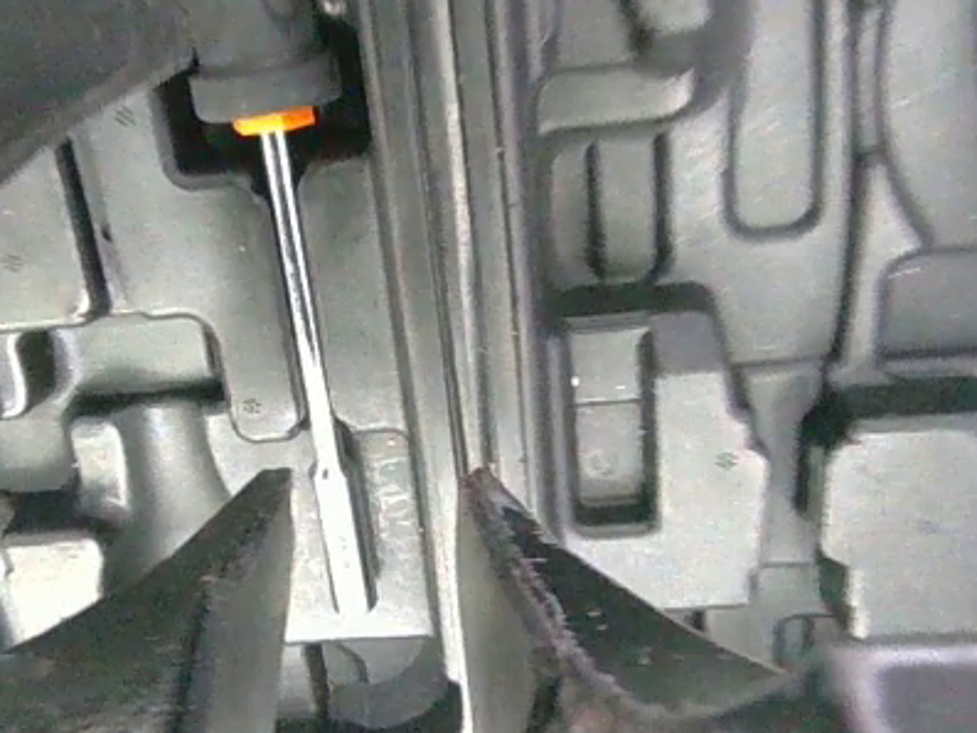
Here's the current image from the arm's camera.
- Is the black tool case at (x=732, y=175) to the right of the fingers? Answer yes or no.
- yes
- Quick check: if the gripper pushes 100 mm straight ahead, do the fingertips go beyond the black tool case at (x=732, y=175)? Answer yes or no.
- yes
